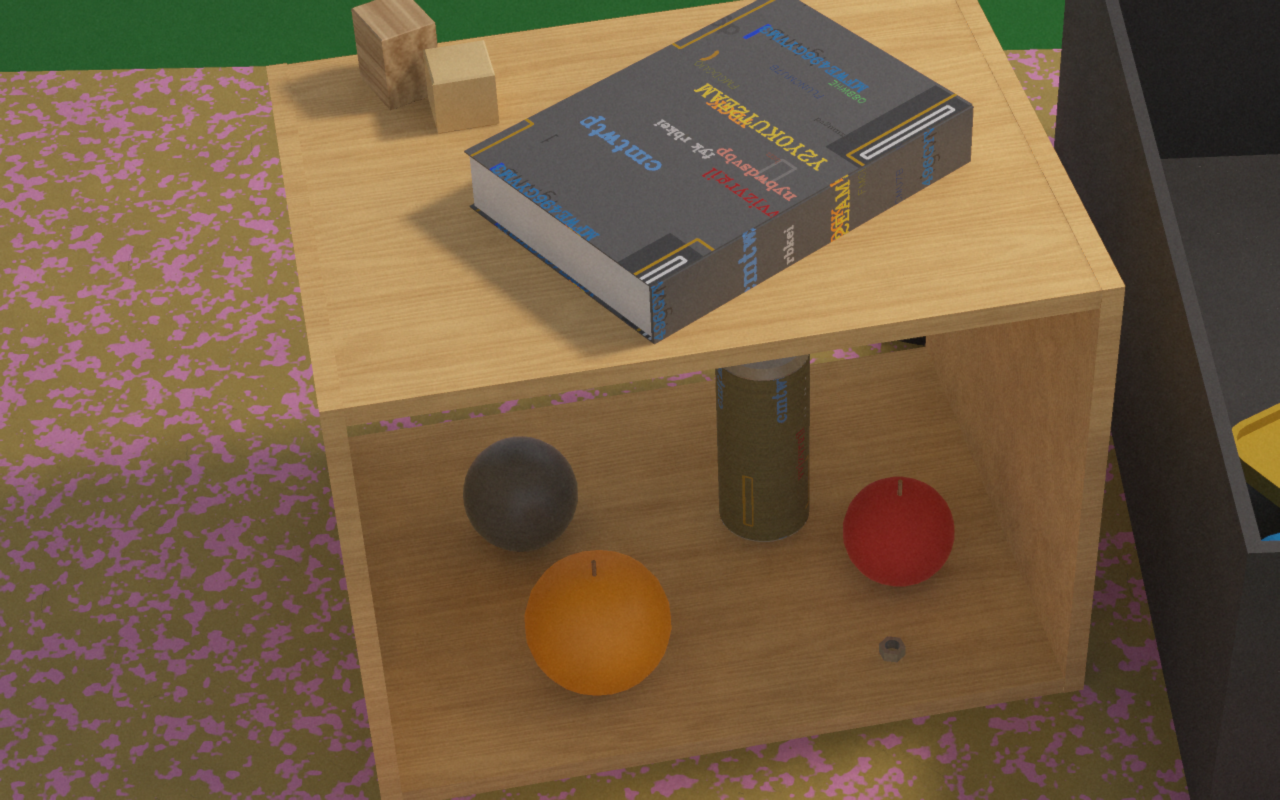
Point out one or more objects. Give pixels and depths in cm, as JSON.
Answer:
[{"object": "book", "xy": [718, 162], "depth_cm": 132.8}, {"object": "can", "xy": [764, 447], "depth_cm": 151.6}]

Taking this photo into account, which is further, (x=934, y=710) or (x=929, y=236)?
(x=934, y=710)

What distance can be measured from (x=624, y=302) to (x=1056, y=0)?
2.061 metres

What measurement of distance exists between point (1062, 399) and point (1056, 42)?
6.051ft

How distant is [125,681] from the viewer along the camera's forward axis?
1.525 metres

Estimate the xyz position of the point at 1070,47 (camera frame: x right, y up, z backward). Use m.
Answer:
(0.279, 0.229, -1.750)

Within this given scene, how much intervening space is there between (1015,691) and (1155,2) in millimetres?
519

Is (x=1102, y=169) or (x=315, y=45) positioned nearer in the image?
(x=1102, y=169)

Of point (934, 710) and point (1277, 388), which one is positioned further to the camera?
point (1277, 388)

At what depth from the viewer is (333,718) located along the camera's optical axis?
4.915 ft

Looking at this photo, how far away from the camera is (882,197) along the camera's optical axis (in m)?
1.344

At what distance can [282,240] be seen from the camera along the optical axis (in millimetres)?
1820

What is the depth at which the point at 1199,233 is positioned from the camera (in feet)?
5.845

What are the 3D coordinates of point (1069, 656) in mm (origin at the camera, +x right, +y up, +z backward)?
(234, -140, -1471)

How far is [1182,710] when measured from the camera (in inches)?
56.82

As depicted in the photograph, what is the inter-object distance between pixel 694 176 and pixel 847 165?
0.247 ft

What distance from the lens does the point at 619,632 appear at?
1.440 m

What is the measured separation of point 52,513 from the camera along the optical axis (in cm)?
163.0
